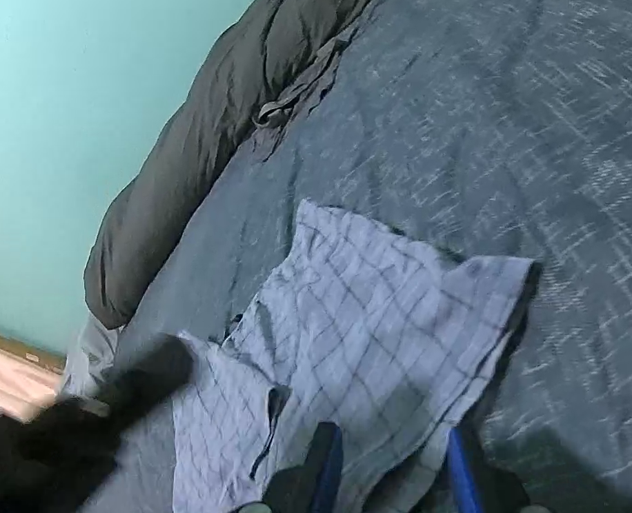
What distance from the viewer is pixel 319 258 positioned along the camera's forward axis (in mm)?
275

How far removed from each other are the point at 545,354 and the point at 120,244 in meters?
1.168

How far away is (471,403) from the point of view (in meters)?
0.140

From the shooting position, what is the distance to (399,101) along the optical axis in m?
0.323

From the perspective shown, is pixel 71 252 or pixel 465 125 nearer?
pixel 465 125

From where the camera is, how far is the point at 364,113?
38.0 centimetres

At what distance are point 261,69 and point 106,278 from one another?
0.770m

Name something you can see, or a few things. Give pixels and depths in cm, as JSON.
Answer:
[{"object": "checked shorts", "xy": [376, 338], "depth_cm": 19.1}]

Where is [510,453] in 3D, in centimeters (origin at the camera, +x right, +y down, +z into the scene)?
(6.3, 6.5, 11.9)

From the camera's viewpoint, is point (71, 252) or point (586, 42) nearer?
point (586, 42)

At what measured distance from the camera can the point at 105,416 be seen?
12.6 cm

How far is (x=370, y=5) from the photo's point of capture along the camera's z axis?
0.638m

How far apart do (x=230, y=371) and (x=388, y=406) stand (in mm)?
163

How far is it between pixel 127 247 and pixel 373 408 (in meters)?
1.054

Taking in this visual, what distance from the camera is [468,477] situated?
0.083m

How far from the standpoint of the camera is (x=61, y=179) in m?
1.293

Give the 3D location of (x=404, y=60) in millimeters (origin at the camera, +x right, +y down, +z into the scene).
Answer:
(75, -190, 370)

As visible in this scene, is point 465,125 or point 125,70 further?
point 125,70
